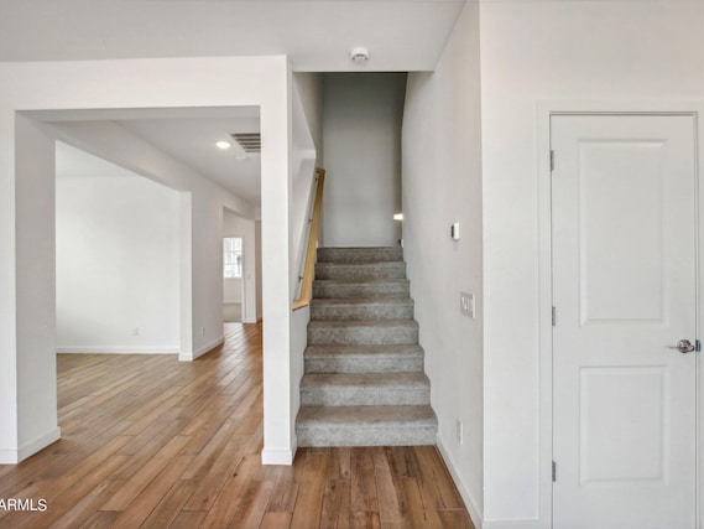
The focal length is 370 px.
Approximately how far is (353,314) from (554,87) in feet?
7.85

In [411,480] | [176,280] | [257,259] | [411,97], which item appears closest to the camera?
[411,480]

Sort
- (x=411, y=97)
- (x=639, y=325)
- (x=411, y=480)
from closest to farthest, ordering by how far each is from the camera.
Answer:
(x=639, y=325), (x=411, y=480), (x=411, y=97)

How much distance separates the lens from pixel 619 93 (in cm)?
173

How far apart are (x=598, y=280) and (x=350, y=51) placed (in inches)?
74.1

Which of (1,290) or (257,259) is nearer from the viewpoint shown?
(1,290)

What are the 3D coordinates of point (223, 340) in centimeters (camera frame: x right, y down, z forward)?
(-219, 129, 626)

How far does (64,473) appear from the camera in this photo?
2.27m

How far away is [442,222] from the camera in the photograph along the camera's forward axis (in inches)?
93.0

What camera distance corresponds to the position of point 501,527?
1686 millimetres

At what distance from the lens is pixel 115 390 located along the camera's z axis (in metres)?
3.84

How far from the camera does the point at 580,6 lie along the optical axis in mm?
1711

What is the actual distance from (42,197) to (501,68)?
3088mm

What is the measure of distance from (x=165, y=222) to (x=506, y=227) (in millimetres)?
5220

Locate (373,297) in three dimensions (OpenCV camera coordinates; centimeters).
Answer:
(22, 34, 375)

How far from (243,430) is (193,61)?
2635mm

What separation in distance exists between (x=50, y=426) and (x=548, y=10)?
13.2 feet

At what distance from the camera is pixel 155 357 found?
5.32 metres

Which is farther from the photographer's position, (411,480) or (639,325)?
(411,480)

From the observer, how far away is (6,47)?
7.33 feet

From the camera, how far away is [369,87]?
528 centimetres

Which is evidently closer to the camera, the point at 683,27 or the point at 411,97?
the point at 683,27

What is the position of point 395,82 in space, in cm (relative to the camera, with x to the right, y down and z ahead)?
(61, -257, 517)
